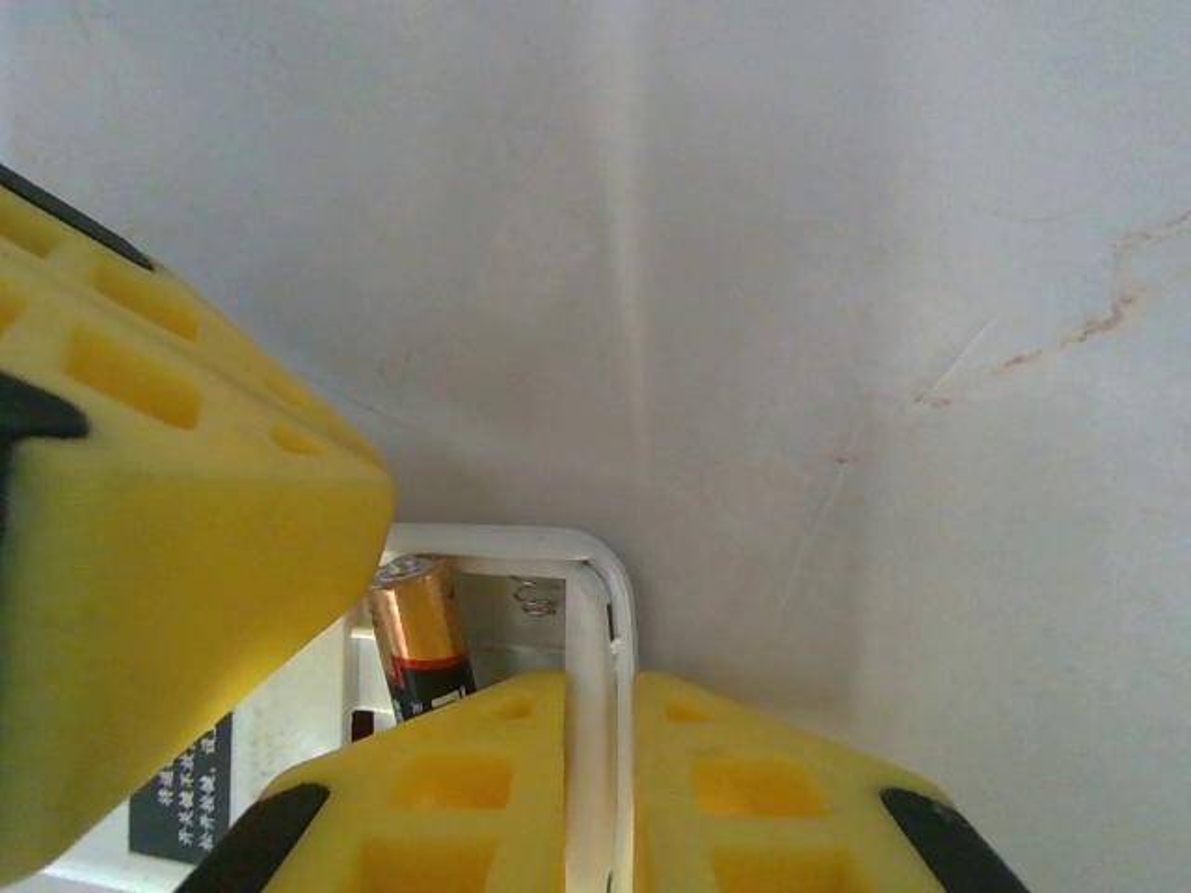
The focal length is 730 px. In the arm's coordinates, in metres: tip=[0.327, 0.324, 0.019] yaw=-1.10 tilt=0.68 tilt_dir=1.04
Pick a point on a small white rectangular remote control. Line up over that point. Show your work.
Small white rectangular remote control: pixel (615, 633)
Where the gripper would land: (602, 707)
Offset right in the picture ≈ 0.004 m
Offset up in the picture ≈ 0.010 m
Picture right, in the arm's axes = (cos(yaw), sin(yaw)) = (cos(-1.10), sin(-1.10)) = (0.454, -0.891)
Picture up, in the arm's axes = (-sin(yaw), cos(yaw)) = (0.891, 0.454)
Move = offset right × picture right + offset up × picture up = 0.004 × (0.454, -0.891) + 0.010 × (0.891, 0.454) = (0.011, 0.001) m
New position = tip + move = (0.327, 0.324) + (0.011, 0.001) = (0.338, 0.325) m
Distance to move = √(0.011² + 0.001²) = 0.011 m
Lined up before the move (within 0.02 m)? 0.011 < 0.02, so yes
